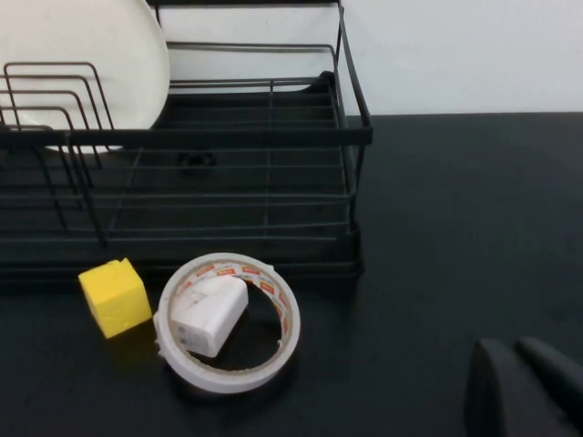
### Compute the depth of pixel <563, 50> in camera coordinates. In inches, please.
Close to 24.3 in.

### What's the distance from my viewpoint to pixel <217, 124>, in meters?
Approximately 0.603 m.

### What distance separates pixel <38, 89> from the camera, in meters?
About 0.525 m.

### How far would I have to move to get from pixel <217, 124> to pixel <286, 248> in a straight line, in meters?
Approximately 0.212 m.

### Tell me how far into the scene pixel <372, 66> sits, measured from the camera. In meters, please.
0.631 m from the camera.

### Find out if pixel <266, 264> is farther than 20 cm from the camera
Yes.

